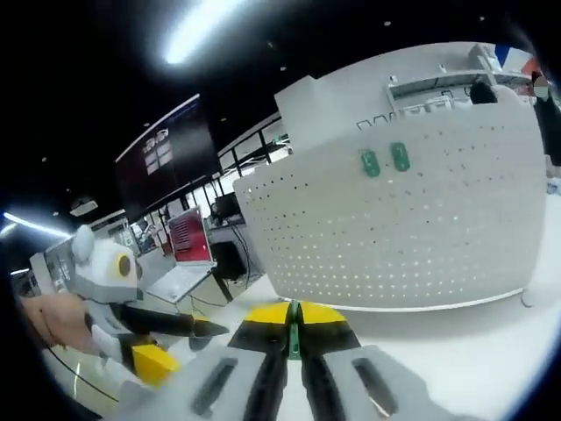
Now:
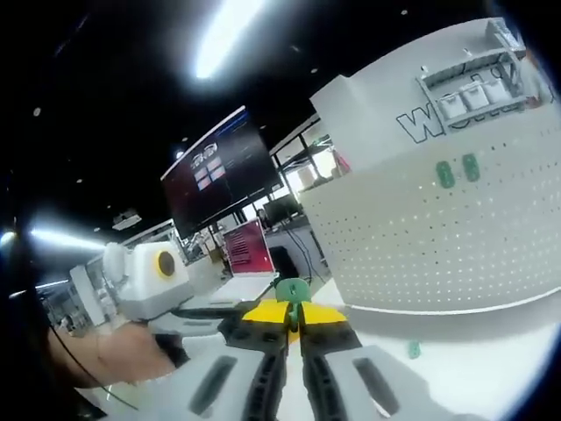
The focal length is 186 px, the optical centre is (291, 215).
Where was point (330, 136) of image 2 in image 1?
[289, 136]
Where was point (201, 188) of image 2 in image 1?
[149, 172]
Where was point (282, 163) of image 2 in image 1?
[239, 159]
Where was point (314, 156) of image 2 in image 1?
[271, 154]
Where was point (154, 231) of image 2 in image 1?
[110, 220]
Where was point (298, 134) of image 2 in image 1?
[258, 130]
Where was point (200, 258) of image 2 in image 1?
[152, 249]
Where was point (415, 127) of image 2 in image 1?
hidden
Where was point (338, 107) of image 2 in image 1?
[301, 107]
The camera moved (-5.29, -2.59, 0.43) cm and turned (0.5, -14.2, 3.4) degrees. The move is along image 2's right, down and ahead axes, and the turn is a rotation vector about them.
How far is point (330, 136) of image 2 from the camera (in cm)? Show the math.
Match in image 1: (289, 136)
Lens distortion: too large to triangulate
Depth ~ 280.0 cm
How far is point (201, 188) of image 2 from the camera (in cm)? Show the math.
Match in image 1: (149, 172)
Lens distortion: too large to triangulate
Depth ~ 71.8 cm
